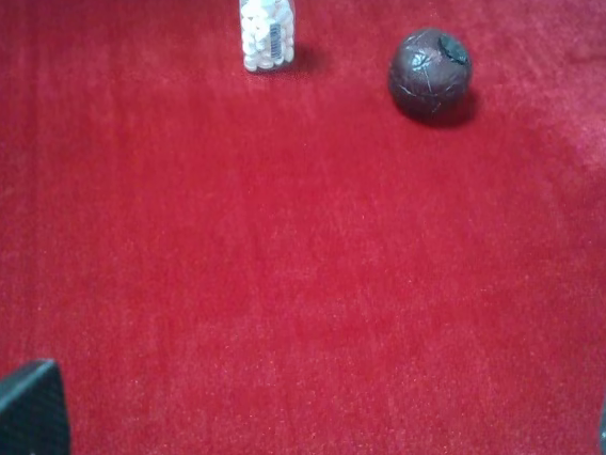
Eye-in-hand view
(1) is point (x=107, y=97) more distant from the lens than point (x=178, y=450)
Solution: yes
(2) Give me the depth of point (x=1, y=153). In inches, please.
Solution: 17.9 in
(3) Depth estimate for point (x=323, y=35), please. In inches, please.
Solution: 21.0 in
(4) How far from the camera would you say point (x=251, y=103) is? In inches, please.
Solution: 19.3 in
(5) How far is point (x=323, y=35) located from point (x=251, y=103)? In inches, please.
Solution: 3.7 in
